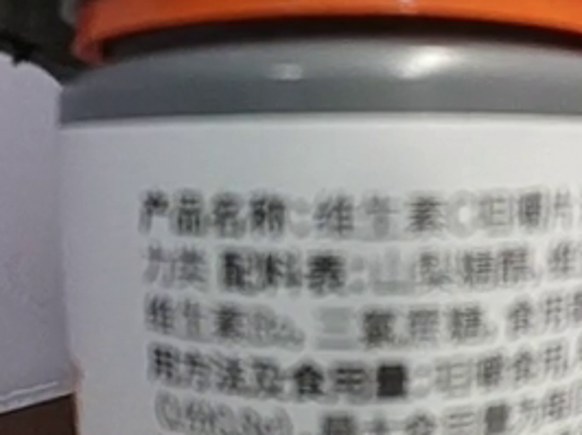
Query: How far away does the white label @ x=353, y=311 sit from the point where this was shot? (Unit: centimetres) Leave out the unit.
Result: 4.6
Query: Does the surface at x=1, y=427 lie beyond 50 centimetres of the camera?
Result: yes
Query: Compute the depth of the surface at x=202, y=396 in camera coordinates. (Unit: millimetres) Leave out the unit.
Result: 48
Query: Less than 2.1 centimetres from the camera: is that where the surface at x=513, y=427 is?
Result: no
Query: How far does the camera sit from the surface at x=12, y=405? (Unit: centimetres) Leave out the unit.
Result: 84.7
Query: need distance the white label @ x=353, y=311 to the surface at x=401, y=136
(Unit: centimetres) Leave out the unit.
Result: 1.2
